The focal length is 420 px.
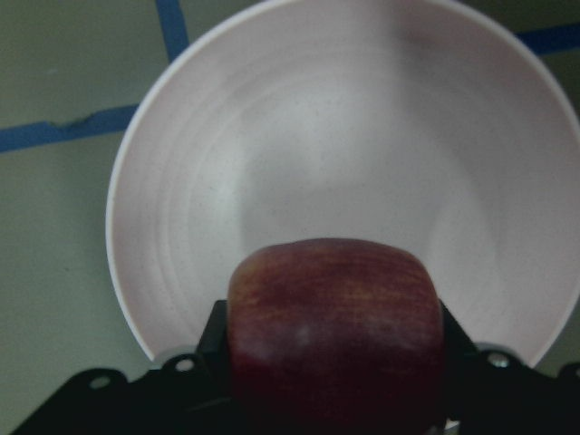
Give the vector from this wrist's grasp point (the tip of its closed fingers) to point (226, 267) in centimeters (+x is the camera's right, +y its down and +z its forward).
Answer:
(-4.5, -1.4, 3.9)

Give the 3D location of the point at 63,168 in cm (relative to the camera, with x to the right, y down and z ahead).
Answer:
(-10.4, -2.1, 18.8)

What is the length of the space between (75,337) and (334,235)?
0.465 feet

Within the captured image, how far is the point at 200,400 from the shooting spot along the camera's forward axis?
3.40 inches

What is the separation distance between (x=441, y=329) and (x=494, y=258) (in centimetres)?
8.7

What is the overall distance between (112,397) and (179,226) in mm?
99

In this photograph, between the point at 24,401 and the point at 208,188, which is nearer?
the point at 208,188

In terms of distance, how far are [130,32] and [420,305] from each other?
0.151 meters

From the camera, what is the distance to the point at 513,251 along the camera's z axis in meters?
0.190

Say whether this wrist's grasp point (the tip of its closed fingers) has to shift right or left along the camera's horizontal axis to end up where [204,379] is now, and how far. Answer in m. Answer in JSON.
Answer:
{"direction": "left", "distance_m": 0.034}

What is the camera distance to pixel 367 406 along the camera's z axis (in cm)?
11.9

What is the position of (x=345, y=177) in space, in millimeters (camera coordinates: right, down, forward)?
(21, -17, 186)

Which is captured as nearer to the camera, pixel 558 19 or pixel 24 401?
pixel 558 19

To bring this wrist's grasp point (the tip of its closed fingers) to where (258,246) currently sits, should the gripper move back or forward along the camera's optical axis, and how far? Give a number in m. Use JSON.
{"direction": "forward", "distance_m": 0.037}

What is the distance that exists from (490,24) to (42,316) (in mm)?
236

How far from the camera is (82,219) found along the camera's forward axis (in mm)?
196

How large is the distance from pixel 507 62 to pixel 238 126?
105 millimetres

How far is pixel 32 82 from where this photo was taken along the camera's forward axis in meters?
0.176

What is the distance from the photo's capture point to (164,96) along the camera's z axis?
0.158 metres

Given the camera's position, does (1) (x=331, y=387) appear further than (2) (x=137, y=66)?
No

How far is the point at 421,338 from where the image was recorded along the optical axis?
123 millimetres

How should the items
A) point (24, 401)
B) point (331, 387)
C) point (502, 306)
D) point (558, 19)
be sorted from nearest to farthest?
point (331, 387) < point (558, 19) < point (502, 306) < point (24, 401)

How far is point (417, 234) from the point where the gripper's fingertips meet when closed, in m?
0.064

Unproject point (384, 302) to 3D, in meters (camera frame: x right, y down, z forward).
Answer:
(0.027, 0.027, 0.133)

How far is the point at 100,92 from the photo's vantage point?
0.178 metres

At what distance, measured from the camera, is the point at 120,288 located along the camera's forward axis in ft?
0.571

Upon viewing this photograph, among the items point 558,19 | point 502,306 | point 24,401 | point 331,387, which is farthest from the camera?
point 24,401
